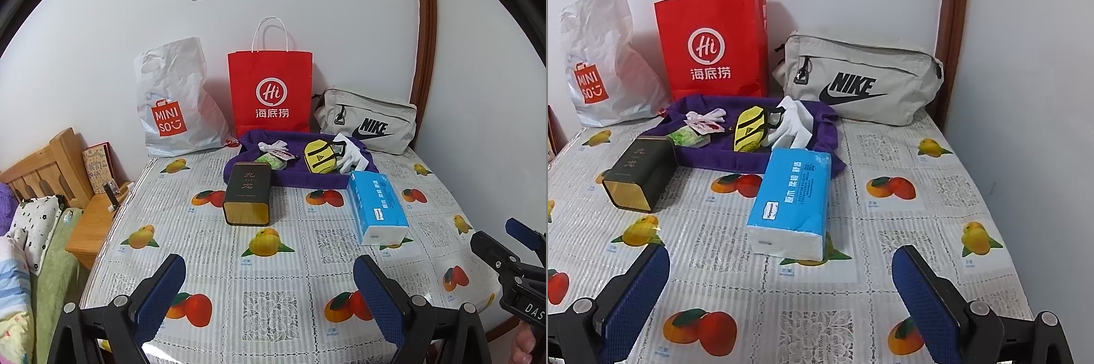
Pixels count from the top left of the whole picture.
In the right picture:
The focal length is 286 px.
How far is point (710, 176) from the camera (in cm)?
47.1
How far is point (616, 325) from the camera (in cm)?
6.4
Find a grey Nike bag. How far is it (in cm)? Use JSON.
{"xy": [859, 79], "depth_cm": 56.2}
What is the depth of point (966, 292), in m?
0.278
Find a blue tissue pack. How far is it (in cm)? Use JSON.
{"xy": [791, 195], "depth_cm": 34.9}
